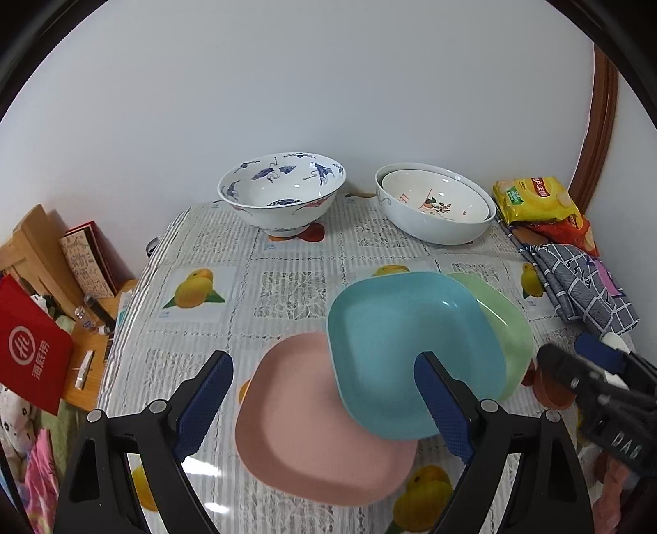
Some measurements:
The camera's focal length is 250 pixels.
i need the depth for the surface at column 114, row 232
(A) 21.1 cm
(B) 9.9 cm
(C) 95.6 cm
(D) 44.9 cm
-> D
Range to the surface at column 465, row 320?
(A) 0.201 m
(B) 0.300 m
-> A
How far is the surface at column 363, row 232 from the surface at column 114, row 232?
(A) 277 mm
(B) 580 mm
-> B
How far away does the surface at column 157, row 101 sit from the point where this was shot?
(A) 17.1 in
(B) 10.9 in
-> B
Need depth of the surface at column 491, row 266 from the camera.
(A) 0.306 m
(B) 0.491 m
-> A
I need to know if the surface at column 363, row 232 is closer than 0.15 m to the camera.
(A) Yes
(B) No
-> B
